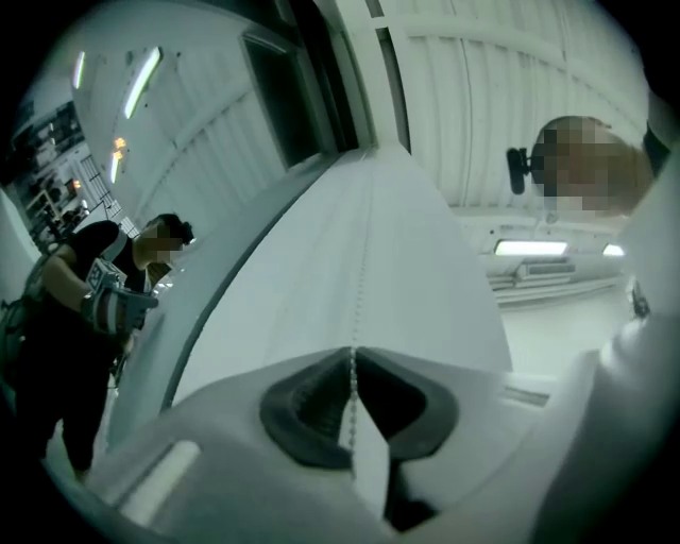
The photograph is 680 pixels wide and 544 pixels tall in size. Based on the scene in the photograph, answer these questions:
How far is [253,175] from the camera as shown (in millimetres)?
1520

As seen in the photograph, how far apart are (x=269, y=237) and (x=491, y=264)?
2.65 meters

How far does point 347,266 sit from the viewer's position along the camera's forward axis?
186 millimetres

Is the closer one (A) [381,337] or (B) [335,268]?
(A) [381,337]

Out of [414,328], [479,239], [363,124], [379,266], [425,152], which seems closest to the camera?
[414,328]

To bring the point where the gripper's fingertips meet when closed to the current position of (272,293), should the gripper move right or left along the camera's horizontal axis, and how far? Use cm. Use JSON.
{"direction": "left", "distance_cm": 9.8}

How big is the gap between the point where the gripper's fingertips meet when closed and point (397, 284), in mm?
73

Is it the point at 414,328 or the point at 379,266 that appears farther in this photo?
the point at 379,266

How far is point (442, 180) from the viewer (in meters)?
1.23

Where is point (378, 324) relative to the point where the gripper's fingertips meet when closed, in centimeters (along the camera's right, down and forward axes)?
(2.2, -0.3, 2.7)

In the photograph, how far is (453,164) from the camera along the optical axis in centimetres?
110.5

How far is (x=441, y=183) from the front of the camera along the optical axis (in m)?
1.26

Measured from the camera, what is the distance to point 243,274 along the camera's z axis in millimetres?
230

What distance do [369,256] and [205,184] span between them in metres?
2.60

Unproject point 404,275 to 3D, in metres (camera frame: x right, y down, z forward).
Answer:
(0.060, 0.007, 0.158)

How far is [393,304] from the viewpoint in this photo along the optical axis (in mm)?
144

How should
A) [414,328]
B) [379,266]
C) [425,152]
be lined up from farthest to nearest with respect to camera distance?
[425,152] → [379,266] → [414,328]

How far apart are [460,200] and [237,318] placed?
1873mm

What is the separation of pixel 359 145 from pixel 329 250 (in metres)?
1.07

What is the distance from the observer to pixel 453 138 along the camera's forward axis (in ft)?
3.12

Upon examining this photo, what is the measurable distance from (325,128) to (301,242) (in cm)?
98.9

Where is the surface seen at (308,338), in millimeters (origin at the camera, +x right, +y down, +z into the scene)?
(-35, 66, 142)

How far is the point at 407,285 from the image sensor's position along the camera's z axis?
0.15 m

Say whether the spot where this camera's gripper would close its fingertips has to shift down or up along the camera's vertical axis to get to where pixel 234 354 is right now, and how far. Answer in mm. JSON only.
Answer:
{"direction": "down", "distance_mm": 42}

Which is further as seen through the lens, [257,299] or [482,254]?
[482,254]

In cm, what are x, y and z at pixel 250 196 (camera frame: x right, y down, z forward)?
(-118.2, -90.1, 171.7)

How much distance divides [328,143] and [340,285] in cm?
108.3
